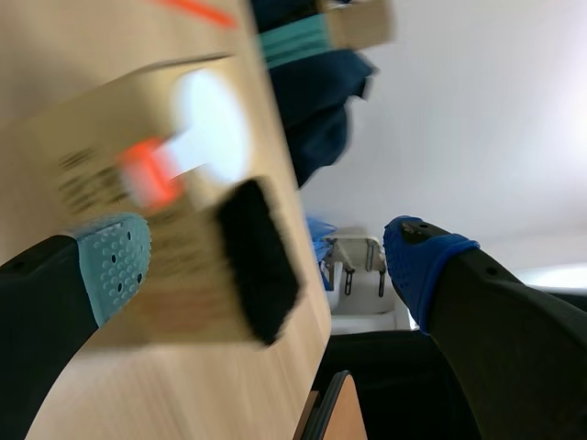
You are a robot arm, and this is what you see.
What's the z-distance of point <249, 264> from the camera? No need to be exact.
9 in

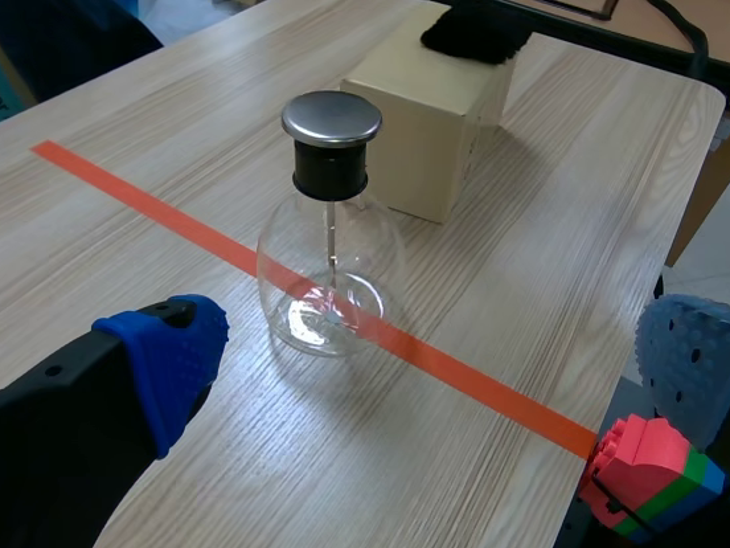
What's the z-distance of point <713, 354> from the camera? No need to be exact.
3 in

